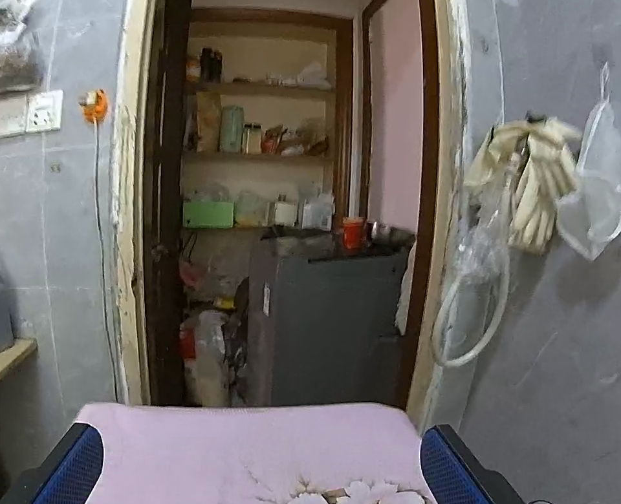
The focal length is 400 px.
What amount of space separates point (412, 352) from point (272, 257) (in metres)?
0.54

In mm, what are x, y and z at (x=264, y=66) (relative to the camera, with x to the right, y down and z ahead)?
(-220, -1036, 2024)

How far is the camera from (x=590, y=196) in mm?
514

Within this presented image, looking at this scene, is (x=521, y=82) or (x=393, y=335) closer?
(x=521, y=82)

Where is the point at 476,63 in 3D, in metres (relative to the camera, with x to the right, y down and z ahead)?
(0.405, -0.465, 0.827)

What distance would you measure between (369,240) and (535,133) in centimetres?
80.7

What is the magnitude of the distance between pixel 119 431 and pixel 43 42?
808 millimetres

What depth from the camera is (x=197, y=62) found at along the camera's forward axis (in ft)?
6.22

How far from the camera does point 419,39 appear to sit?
1.31 meters

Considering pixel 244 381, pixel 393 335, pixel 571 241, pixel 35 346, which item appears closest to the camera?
pixel 571 241

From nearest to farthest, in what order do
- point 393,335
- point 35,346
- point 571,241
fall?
1. point 571,241
2. point 35,346
3. point 393,335

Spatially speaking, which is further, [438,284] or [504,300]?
[438,284]

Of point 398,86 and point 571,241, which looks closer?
point 571,241

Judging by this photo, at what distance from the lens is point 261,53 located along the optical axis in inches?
79.25

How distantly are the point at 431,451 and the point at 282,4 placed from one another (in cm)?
226.8

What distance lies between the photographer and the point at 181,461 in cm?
42.1

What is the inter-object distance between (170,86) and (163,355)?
3.731 feet

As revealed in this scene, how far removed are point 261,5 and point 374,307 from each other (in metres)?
1.68

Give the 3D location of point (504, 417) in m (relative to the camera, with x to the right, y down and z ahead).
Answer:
(0.457, 0.353, 0.776)

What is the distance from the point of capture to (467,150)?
2.816 feet

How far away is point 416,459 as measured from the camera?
0.46 metres

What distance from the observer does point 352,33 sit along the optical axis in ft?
6.40

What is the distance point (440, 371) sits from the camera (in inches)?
36.28
